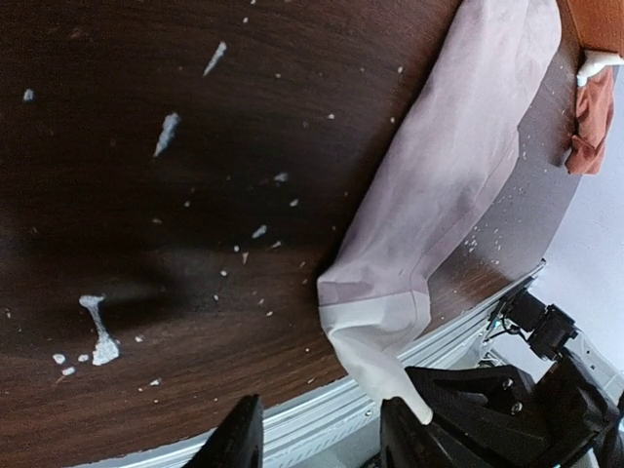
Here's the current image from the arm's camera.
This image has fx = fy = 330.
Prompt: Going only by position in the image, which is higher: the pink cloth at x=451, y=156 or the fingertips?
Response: the pink cloth at x=451, y=156

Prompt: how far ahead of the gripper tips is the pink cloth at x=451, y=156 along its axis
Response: 8.5 centimeters

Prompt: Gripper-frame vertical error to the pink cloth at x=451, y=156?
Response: up by 6.4 centimeters

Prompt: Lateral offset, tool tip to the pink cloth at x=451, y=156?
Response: right by 5.9 centimeters

